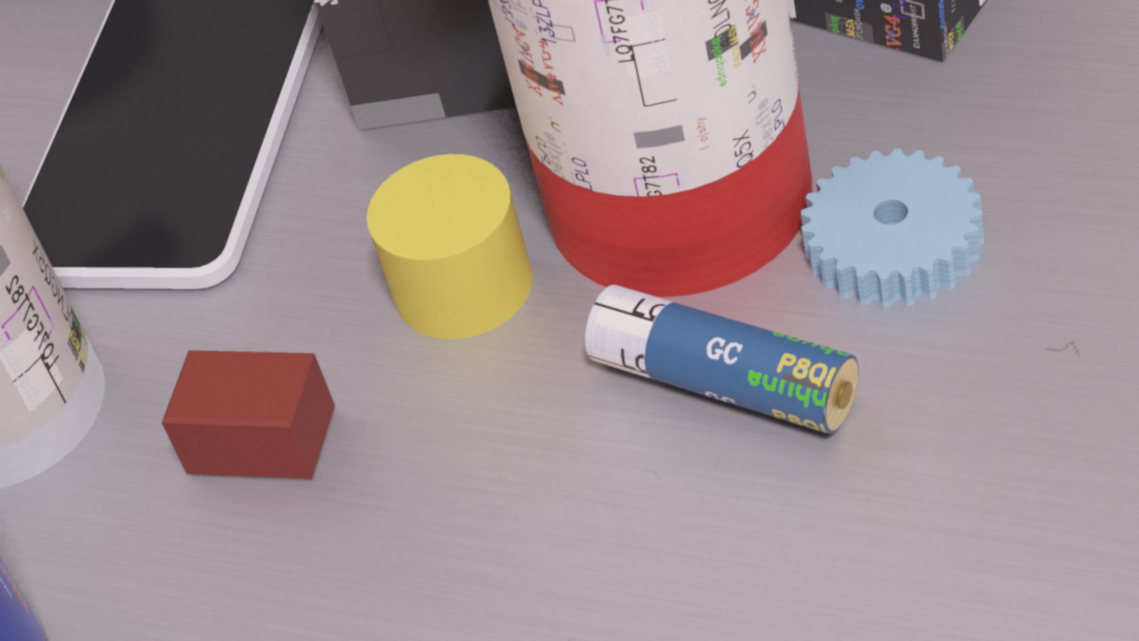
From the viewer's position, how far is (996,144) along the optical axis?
649mm

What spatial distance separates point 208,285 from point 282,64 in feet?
0.285

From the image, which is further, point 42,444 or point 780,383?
point 42,444

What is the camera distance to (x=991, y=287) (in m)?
0.614

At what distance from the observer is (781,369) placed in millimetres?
582

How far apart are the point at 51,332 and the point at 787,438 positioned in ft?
0.646

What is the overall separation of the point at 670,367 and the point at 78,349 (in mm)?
164

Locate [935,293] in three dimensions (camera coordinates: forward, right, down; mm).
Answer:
(614, 97, -7)

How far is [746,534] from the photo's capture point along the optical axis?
0.575 meters

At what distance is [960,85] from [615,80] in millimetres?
139

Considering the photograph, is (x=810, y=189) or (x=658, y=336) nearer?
(x=658, y=336)

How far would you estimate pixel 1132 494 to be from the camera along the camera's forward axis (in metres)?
0.562

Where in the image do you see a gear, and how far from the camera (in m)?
(892, 228), 0.619 m

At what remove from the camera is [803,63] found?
68.5 cm

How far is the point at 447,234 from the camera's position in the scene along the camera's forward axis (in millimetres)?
618

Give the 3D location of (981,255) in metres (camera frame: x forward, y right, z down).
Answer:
(0.623, 0.111, -0.018)

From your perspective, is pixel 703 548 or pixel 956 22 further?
pixel 956 22

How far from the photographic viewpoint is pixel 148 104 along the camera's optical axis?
2.342 ft

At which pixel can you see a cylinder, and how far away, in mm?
[451, 246], 615 mm
